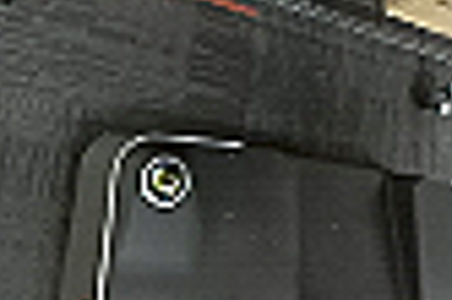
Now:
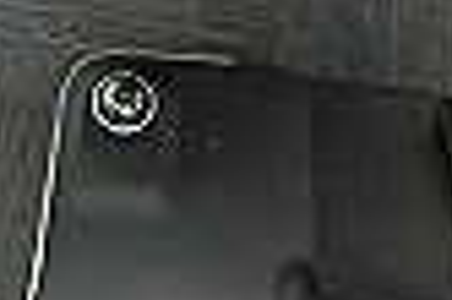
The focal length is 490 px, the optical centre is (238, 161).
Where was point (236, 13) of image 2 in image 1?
[217, 71]
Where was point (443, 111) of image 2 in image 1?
[387, 184]
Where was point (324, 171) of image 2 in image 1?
[301, 232]
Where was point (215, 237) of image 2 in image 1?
[229, 289]
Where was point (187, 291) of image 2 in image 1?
out of view
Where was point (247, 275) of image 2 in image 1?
out of view
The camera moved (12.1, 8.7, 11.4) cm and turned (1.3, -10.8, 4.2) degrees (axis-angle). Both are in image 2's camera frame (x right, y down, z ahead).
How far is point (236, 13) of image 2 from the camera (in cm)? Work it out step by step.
Match in image 1: (217, 71)
Lens distortion: small
Corrected for the turn = (217, 71) rotated by (-1.3, 10.8, -4.2) degrees = (303, 80)
Disparity in x = 303 − 236 = 67 px
Pixels from centre = 303 − 238 = 65 px
Depth = (focal length × move right − pixels from centre × move ahead) ÷ disparity = (490 × 12.1 − 65 × 11.4) ÷ 67 = (5929 − 741) ÷ 67 = 5188 ÷ 67 = 77.4 cm
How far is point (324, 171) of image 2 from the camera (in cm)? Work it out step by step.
Match in image 1: (301, 232)
Lens distortion: small
Corrected for the turn = (301, 232) rotated by (-1.3, 10.8, -4.2) degrees = (405, 238)
Disparity in x = 405 − 324 = 81 px
Pixels from centre = 405 − 238 = 167 px
Depth = (focal length × move right − pixels from centre × move ahead) ÷ disparity = (490 × 12.1 − 167 × 11.4) ÷ 81 = (5929 − 1903.8) ÷ 81 = 4025.2 ÷ 81 = 49.7 cm
